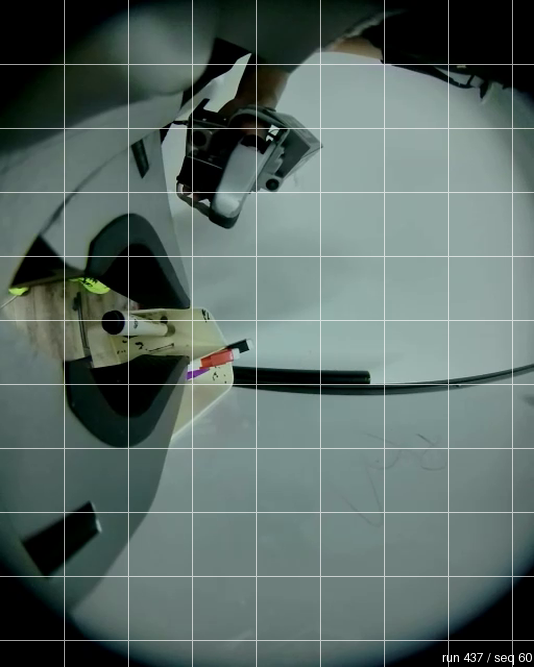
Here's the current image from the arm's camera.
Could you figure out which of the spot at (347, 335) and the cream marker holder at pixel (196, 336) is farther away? The spot at (347, 335)
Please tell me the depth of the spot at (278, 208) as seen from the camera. Around 0.532 m
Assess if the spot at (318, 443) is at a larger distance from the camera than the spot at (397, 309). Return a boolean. False
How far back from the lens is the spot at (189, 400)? Around 0.152 m
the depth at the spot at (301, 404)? Around 0.146 m
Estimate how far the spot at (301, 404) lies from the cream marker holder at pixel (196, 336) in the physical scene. Around 0.148 m
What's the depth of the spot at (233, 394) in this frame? Around 0.176 m
